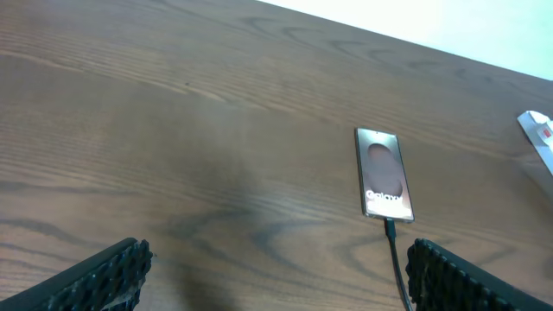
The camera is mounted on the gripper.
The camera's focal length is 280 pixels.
how far do I still have to push forward to be even with the phone -> Approximately 30.2 centimetres
Is the phone on the left or right of the gripper as seen in the photo? -> Right
